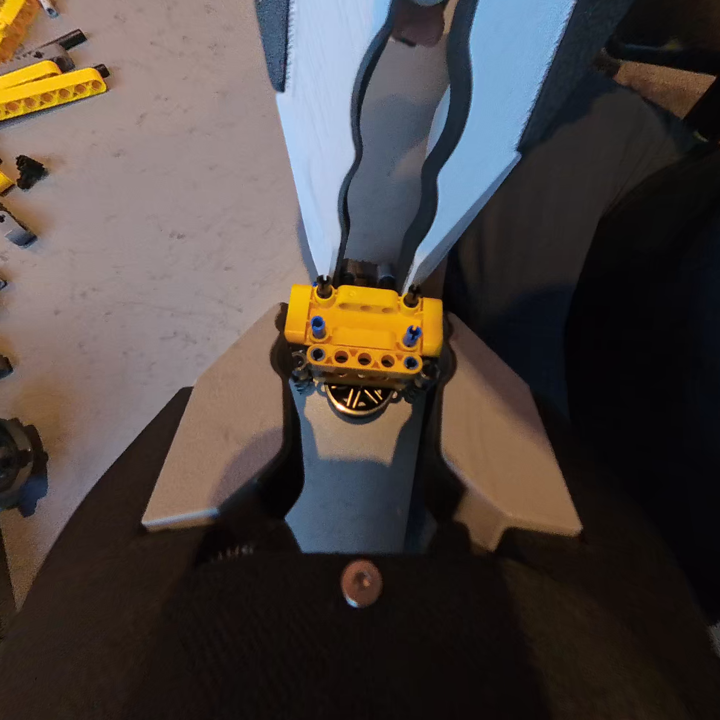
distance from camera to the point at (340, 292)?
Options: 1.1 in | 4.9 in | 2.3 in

4.9 in

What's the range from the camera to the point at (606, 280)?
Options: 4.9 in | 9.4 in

9.4 in

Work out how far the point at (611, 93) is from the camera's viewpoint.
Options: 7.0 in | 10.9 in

10.9 in

